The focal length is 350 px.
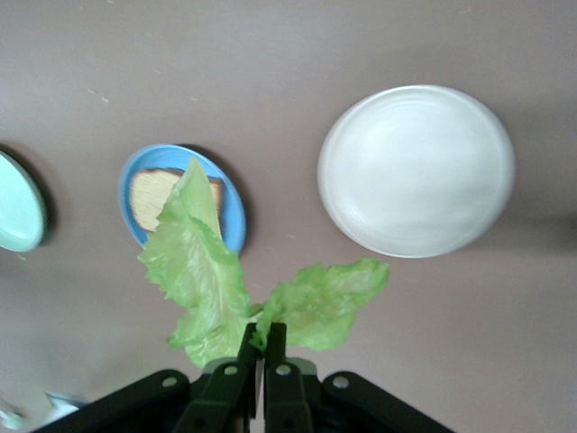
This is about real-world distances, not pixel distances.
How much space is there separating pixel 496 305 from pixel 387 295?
13.6cm

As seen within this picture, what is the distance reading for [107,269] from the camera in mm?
629

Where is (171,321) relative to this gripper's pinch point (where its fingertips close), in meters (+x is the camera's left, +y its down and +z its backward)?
(0.206, 0.129, -0.471)

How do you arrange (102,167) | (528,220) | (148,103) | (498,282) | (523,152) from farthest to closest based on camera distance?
(102,167) > (148,103) > (498,282) > (528,220) > (523,152)

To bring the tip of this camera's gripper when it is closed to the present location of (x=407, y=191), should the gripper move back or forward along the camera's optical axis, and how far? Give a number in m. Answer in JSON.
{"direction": "forward", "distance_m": 0.249}

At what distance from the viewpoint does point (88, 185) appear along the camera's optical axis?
1.847 ft

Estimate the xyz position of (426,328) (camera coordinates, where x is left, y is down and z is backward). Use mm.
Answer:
(-191, 156, -487)

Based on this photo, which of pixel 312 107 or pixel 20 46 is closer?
pixel 312 107

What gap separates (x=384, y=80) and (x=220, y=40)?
0.655 feet

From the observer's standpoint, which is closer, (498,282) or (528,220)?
(528,220)

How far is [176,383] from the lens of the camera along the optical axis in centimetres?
10.8

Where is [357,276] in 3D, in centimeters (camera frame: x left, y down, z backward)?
(-3.0, 2.6, -15.5)

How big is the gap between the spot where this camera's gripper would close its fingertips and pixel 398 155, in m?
0.30

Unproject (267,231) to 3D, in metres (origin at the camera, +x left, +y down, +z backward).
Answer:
(0.033, 0.019, -0.499)

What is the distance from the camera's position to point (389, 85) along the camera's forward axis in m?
0.38

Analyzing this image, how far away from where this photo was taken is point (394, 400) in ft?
0.33

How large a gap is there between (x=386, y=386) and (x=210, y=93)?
508mm

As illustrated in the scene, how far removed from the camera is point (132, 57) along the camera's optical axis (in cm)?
45.5

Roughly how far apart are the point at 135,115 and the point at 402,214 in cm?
38.5

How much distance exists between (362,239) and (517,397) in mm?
327

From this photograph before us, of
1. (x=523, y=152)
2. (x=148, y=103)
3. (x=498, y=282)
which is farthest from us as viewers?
(x=148, y=103)

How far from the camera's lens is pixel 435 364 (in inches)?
19.97

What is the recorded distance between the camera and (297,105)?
0.42m

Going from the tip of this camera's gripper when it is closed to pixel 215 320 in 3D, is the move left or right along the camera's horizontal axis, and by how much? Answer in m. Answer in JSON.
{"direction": "left", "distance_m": 0.024}

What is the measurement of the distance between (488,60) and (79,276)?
729 millimetres

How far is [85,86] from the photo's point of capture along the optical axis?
0.49m

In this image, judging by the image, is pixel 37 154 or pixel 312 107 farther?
pixel 37 154
